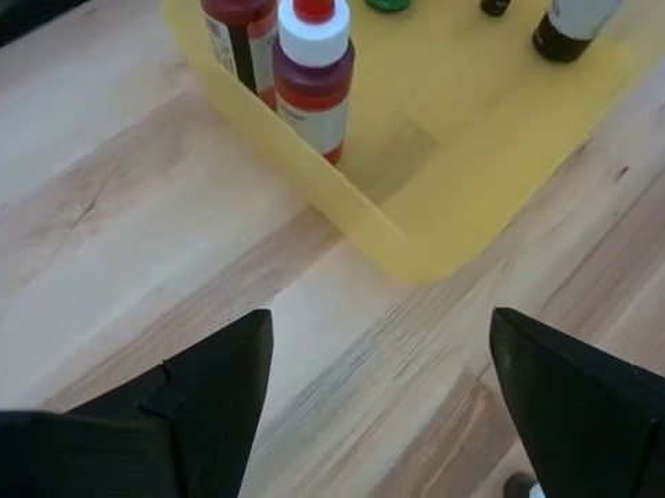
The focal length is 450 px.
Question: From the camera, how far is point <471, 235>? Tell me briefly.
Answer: About 0.245m from the camera.

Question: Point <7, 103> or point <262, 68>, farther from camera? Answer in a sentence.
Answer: Point <7, 103> is farther.

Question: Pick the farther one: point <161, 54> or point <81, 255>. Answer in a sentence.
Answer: Point <161, 54> is further away.

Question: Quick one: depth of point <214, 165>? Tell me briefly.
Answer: Looks like 0.252m.

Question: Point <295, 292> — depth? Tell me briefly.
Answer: 0.230m, roughly.

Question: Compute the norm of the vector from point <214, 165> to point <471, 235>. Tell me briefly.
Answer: Looks like 0.148m.

